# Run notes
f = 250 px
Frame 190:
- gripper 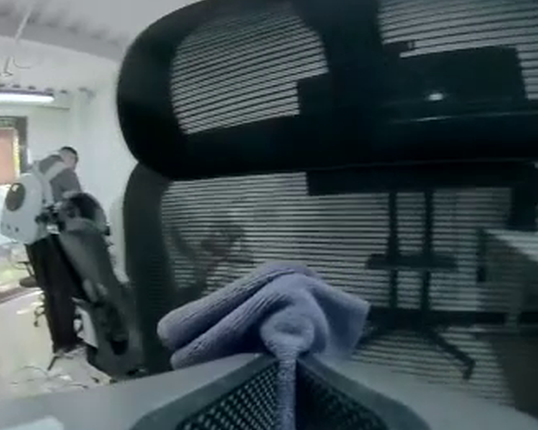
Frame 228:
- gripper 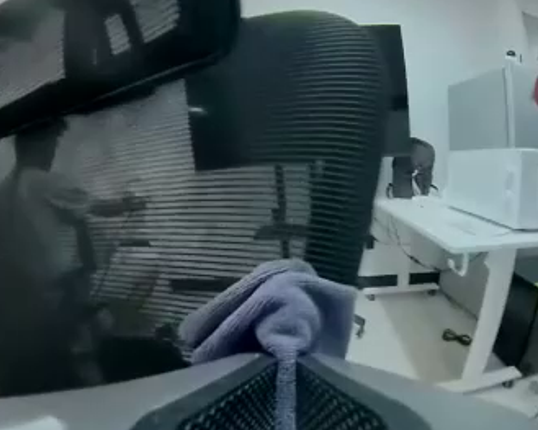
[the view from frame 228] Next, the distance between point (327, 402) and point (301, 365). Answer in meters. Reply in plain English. About 0.020 m apart.
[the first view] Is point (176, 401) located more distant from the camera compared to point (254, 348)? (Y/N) N
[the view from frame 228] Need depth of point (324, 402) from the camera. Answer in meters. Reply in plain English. Approximately 0.075 m.
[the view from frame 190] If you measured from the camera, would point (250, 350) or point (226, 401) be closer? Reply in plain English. Point (226, 401).
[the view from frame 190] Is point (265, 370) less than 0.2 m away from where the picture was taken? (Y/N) Y
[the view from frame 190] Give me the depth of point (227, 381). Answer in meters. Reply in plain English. About 0.077 m from the camera.
